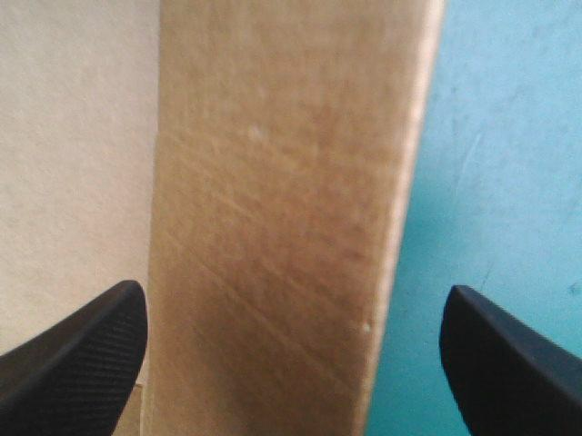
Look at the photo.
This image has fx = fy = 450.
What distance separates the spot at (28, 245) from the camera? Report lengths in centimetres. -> about 20.2 cm
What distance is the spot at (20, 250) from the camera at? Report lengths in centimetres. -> about 20.3 cm
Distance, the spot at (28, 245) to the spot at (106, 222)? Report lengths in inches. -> about 1.5 in
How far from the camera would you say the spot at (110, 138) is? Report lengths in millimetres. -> about 187 mm
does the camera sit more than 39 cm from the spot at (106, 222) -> no
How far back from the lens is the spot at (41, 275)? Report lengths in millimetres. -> about 204 mm
